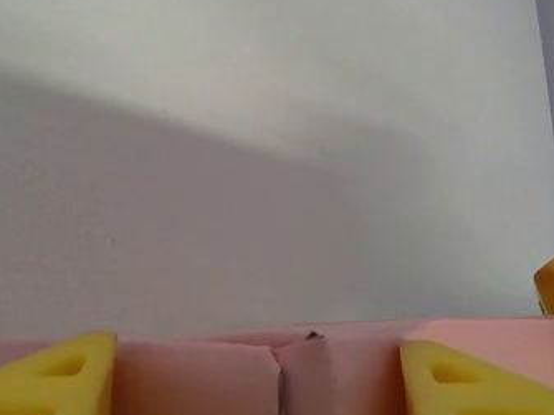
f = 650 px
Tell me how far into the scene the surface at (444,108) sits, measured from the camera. 390 mm
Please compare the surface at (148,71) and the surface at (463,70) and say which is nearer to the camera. the surface at (148,71)
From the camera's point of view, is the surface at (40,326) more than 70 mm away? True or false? true
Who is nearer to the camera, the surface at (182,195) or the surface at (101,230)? the surface at (101,230)
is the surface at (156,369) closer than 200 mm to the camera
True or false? true
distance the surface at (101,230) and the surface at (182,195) 33 mm
